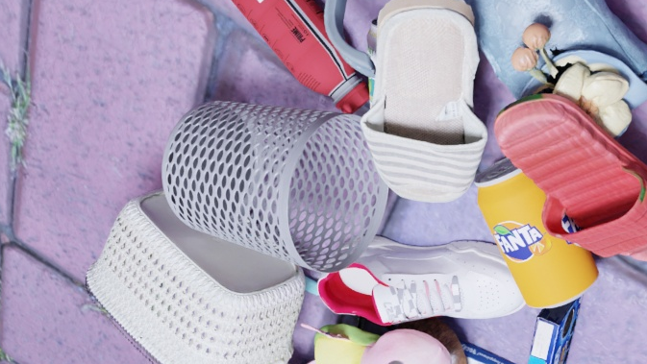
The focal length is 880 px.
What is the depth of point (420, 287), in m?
0.90
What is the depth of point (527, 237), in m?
0.82
